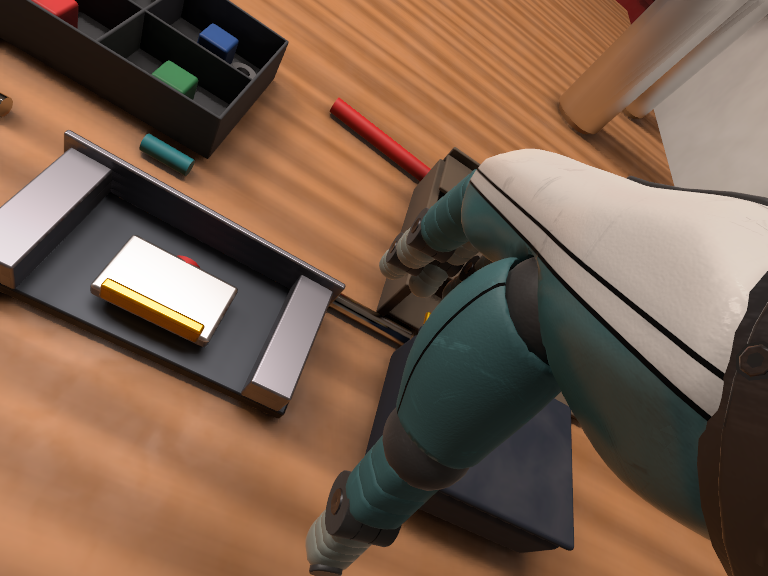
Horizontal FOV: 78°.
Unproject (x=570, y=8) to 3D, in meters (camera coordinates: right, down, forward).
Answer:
(0.520, -0.779, 1.329)

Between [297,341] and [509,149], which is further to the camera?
[509,149]

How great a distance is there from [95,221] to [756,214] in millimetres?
376

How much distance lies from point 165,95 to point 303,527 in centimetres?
34.8

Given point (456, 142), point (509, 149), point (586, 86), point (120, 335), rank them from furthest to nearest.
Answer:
point (586, 86)
point (509, 149)
point (456, 142)
point (120, 335)

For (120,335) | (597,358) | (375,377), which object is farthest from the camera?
(375,377)

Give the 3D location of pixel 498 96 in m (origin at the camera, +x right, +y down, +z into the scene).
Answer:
(0.194, -0.325, 0.809)

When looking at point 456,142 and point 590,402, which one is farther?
point 456,142

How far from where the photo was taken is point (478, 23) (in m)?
0.93

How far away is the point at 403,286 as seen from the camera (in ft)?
1.33

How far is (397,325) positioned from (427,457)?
322mm

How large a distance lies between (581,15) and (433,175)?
118.0 cm

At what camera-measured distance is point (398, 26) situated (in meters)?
0.75

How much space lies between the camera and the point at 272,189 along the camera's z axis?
453 millimetres

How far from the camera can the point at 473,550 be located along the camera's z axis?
0.38 m

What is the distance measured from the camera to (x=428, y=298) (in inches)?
18.56

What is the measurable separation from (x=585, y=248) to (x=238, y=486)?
30.2 centimetres

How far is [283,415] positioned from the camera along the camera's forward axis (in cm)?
35.1

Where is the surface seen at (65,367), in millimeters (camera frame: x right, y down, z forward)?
(-198, 49, 296)

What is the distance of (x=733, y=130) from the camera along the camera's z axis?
1.60 m

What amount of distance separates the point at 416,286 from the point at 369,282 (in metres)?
0.24

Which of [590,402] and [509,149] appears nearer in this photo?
[590,402]

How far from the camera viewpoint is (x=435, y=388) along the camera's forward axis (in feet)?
0.32
